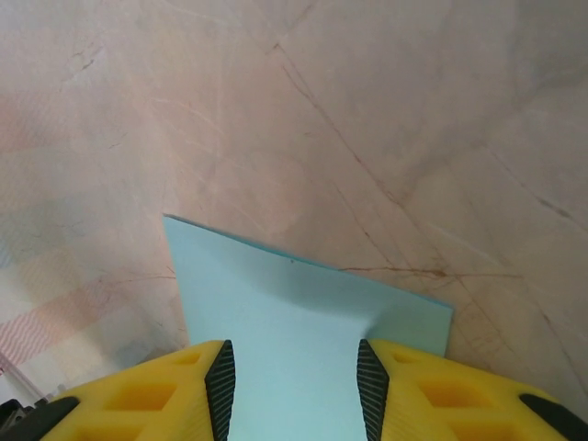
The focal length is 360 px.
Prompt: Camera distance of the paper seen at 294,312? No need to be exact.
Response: Around 4 inches.

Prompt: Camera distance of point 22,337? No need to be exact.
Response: Around 15 inches.

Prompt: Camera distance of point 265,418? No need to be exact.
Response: Around 5 inches.

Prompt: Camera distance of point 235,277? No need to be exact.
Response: Around 5 inches.

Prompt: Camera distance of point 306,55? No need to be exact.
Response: Around 3 inches.

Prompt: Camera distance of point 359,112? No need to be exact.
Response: Around 3 inches.

